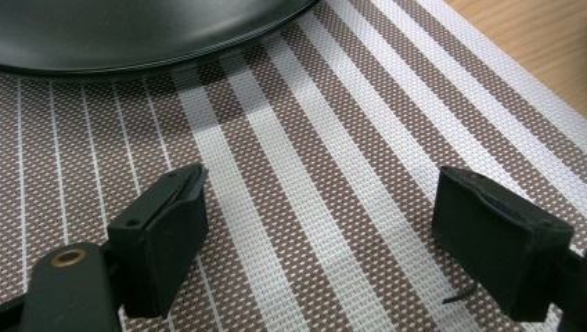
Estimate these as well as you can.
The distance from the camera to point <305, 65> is 5.5 inches.
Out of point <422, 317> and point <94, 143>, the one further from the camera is point <94, 143>.
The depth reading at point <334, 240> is 3.9 inches.
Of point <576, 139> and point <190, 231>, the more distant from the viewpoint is point <576, 139>.
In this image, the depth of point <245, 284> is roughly 3.7 inches.
